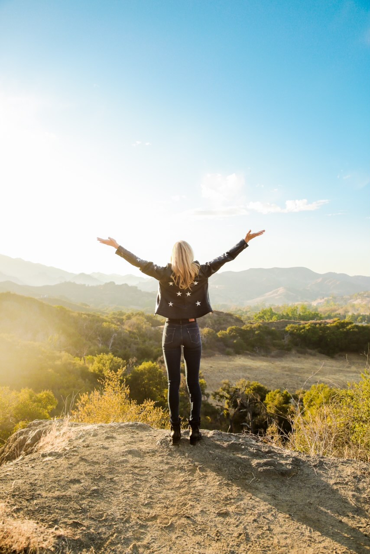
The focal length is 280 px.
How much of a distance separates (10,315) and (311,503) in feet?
118

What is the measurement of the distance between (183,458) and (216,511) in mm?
880

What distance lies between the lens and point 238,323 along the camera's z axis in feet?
164

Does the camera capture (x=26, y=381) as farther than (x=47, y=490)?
Yes

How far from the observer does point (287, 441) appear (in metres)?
6.35

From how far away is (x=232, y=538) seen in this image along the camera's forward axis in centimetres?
224

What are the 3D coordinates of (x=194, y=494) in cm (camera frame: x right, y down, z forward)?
(10, 215, 271)

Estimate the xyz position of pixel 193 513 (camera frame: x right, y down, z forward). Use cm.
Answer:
(7, 213, 248)

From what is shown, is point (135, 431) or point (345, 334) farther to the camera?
point (345, 334)

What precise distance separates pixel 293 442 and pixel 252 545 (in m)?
3.15

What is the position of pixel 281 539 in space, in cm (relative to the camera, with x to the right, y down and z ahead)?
(79, 213, 224)

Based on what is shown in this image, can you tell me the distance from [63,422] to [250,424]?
12.2m

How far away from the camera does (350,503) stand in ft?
8.82

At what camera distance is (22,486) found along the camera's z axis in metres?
2.64

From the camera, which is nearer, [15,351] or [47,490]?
[47,490]

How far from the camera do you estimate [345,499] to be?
9.00 ft

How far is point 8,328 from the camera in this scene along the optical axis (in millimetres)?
29562

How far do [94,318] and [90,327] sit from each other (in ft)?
12.5

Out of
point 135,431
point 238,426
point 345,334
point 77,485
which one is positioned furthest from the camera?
point 345,334

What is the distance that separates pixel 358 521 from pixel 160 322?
48124mm

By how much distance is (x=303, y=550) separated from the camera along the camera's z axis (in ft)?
6.99

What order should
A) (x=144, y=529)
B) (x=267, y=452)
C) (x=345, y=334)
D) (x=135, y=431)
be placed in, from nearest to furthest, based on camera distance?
(x=144, y=529) → (x=267, y=452) → (x=135, y=431) → (x=345, y=334)

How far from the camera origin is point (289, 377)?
91.8 feet
